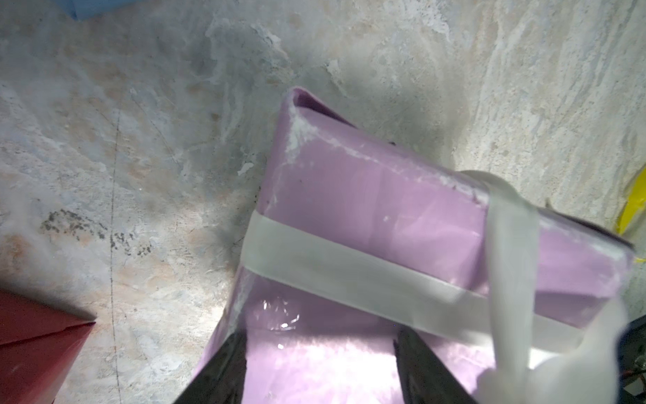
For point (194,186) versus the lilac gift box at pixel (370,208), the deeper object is point (194,186).
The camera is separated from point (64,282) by one hundred forty-four millimetres.
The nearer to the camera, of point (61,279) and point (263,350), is point (263,350).
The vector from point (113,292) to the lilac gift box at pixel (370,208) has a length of one hundred seventy-seven millimetres.
